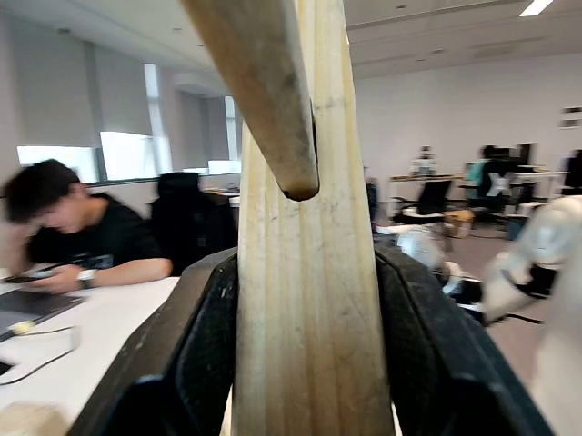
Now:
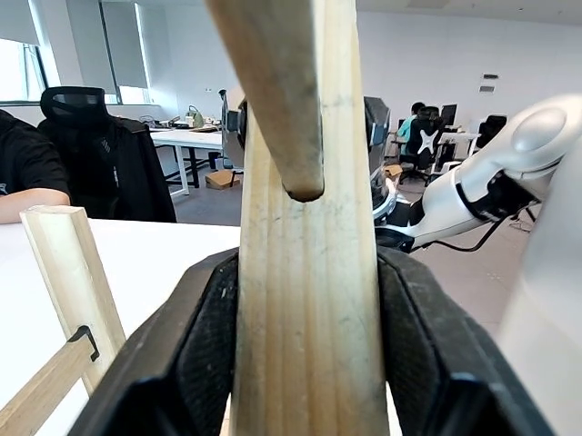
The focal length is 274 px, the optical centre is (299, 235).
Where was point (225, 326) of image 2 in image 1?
on the gripper
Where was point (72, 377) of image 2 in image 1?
hidden
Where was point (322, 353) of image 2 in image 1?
moved
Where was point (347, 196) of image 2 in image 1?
moved
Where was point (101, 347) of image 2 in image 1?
hidden
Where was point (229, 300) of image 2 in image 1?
on the gripper
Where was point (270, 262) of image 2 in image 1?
moved
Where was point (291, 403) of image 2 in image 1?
moved
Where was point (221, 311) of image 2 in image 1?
on the gripper
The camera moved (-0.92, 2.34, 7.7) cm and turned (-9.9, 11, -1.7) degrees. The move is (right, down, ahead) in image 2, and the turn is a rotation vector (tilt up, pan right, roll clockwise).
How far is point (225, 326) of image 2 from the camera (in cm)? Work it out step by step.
In image 1: it moves with the camera, so can't triangulate
Estimated depth ≈ 7.1 cm
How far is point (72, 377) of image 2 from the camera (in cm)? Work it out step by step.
In image 1: hidden, so can't triangulate
Estimated depth ≈ 18.6 cm
